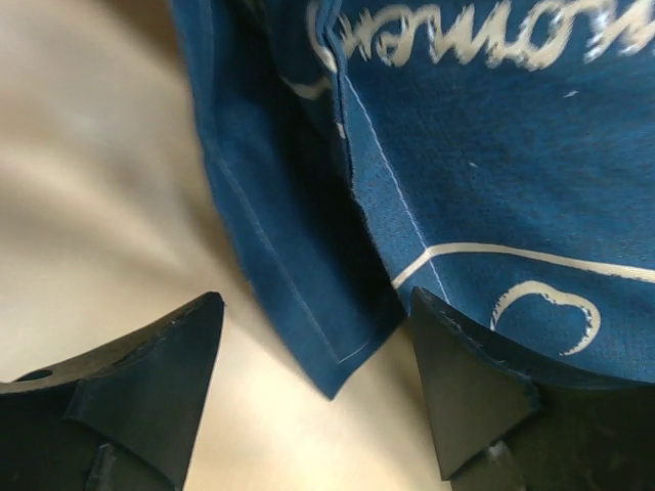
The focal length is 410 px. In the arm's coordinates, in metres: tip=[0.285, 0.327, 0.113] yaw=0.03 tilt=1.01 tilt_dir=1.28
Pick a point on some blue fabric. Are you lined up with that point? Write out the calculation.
Blue fabric: at (453, 148)
Where the gripper would land if lowered vertically: (268, 294)
Offset right in the image ~ 0.025 m
Offset up in the image ~ 0.047 m
Image right, in the arm's axes = (cos(yaw), sin(yaw)) = (cos(0.03), sin(0.03)) = (1.000, 0.030)
Image up, in the arm's axes = (-sin(yaw), cos(yaw)) = (-0.030, 1.000)
Move = offset right * image right + offset up * image up = 0.025 * (1.000, 0.030) + 0.047 * (-0.030, 1.000) = (0.024, 0.048) m
New position = tip + move = (0.285, 0.327) + (0.024, 0.048) = (0.309, 0.375) m
Length of the move = sqrt(0.024**2 + 0.048**2) = 0.054 m
Lined up (within 0.02 m)? 0.054 >= 0.02, so no
